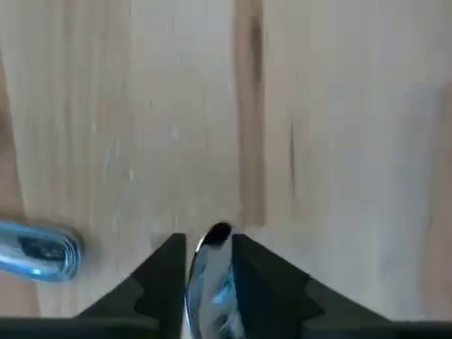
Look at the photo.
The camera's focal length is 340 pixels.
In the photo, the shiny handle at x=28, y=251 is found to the left of the gripper.
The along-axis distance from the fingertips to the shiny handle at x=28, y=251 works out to 1.1cm.
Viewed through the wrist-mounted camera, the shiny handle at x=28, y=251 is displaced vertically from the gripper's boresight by 0.8cm down.
